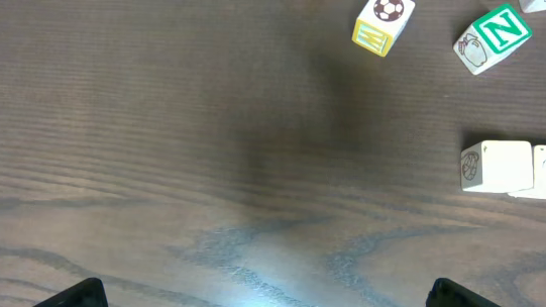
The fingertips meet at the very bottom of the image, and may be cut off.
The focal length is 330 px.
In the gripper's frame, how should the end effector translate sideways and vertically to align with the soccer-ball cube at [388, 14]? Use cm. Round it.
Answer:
It's 9 cm right and 8 cm up in the gripper's frame.
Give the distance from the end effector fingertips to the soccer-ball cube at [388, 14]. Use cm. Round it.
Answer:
Estimated at 22 cm.
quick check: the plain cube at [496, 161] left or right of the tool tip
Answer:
Right for the plain cube at [496, 161].
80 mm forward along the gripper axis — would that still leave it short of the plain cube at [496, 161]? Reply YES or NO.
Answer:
YES
